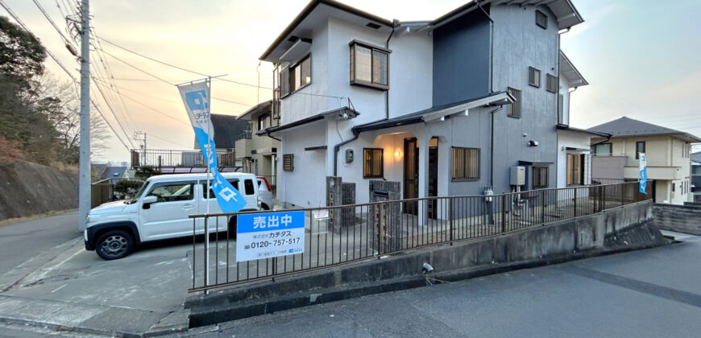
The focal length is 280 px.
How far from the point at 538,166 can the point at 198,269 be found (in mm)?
12090

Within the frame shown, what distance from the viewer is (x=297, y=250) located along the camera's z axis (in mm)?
4082

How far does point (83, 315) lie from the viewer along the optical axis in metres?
3.53

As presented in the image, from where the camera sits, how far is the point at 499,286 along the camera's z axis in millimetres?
4992

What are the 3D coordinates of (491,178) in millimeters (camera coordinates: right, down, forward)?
(4657, 305, 9070)

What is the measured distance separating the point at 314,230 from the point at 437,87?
294 inches

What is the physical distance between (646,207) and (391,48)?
12.6 m

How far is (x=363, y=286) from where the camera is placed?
4.31 meters

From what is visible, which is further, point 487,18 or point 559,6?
point 559,6

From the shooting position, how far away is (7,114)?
12797mm

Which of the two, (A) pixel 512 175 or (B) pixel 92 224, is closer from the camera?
(B) pixel 92 224

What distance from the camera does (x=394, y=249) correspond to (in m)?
4.99

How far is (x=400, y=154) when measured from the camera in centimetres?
945

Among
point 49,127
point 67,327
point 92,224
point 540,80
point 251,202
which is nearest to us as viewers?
point 67,327

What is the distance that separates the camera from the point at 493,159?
9.18m

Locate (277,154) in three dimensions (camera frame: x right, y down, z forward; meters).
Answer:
(-3.67, -0.75, 13.88)

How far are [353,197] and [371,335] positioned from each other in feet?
14.3

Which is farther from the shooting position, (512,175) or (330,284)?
(512,175)

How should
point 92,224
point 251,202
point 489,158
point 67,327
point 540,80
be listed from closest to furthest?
1. point 67,327
2. point 92,224
3. point 251,202
4. point 489,158
5. point 540,80

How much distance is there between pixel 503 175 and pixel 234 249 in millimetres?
8783

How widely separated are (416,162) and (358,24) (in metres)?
5.06

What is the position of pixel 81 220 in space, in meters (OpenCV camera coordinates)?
(-8.00, 1.52, 8.20)

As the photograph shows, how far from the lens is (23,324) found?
11.3ft
